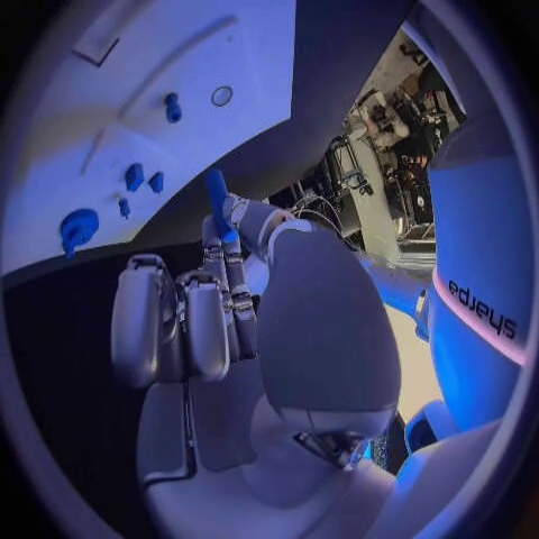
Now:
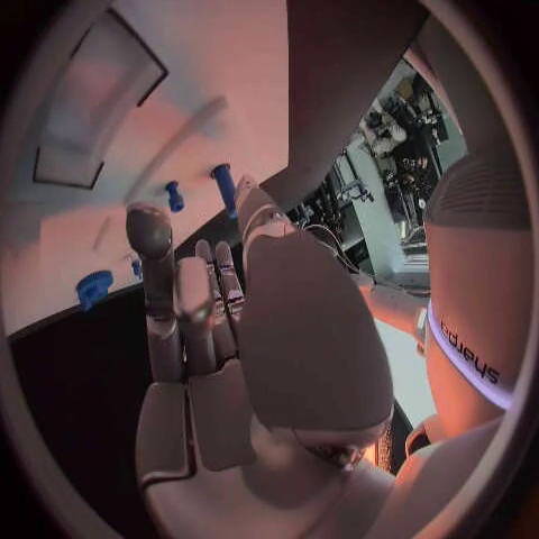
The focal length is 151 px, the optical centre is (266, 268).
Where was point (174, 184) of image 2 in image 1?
[174, 97]
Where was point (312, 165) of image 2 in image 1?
[314, 128]
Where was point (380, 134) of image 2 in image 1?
[382, 128]
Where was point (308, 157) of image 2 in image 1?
[310, 115]
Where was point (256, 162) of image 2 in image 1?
[258, 101]
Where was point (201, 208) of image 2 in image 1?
[198, 145]
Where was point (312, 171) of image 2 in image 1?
[314, 136]
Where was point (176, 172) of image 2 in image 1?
[178, 84]
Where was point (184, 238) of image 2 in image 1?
[178, 187]
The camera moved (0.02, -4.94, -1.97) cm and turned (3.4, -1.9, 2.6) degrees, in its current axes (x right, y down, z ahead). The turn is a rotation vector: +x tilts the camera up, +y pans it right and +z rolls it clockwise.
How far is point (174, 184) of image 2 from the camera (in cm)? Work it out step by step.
Match in image 1: (174, 97)
Lens distortion: too large to triangulate
Depth by eye ≈ 11.2 cm
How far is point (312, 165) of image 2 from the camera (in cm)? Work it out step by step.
Match in image 1: (314, 128)
Lens distortion: too large to triangulate
Depth by eye ≈ 28.9 cm
